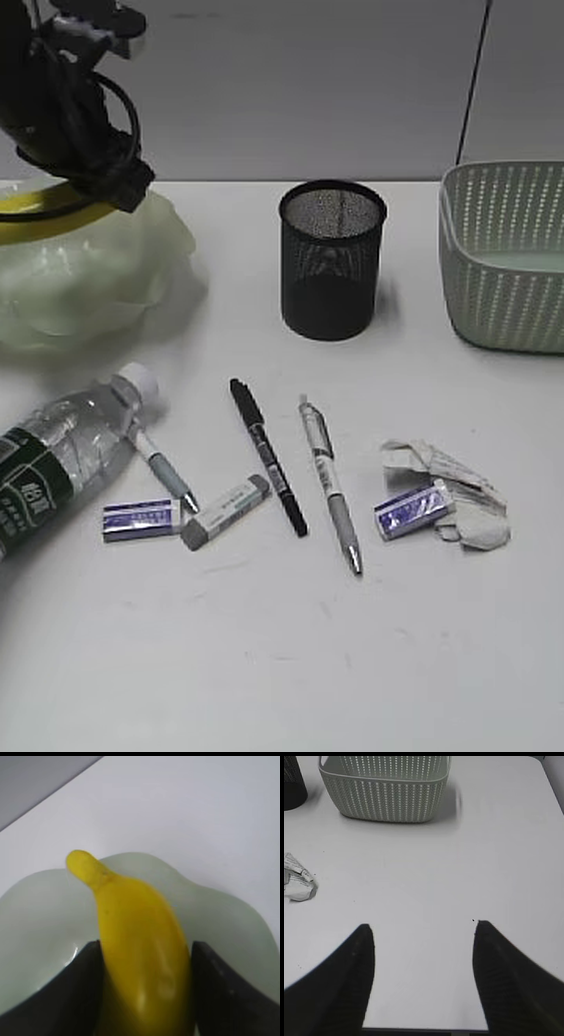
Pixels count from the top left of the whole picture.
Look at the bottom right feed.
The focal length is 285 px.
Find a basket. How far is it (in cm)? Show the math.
Pixel: (386, 788)
Opposite edges: (327, 789), (443, 789)
Size in pixels = 443 - 327 = 116 px
Physical size: about 18.1 cm
Depth = focal length * physical size / size in pixels = 285 * 18.1 / 116 = 44.5 cm
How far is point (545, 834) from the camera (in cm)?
49.3
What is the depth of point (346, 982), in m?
0.082
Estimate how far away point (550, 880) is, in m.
0.430
